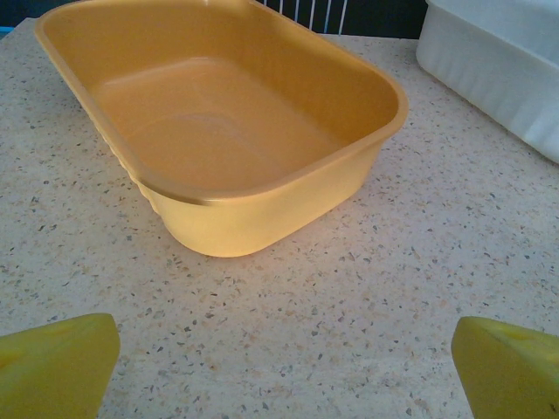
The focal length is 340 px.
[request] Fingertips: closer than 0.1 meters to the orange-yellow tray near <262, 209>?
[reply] yes
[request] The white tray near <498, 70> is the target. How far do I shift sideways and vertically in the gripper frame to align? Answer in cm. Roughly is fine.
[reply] It's 18 centimeters to the right and 5 centimeters up.
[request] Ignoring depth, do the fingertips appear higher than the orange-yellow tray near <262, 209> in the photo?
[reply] No.
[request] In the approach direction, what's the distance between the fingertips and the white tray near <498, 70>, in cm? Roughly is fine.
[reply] Approx. 24 centimeters.
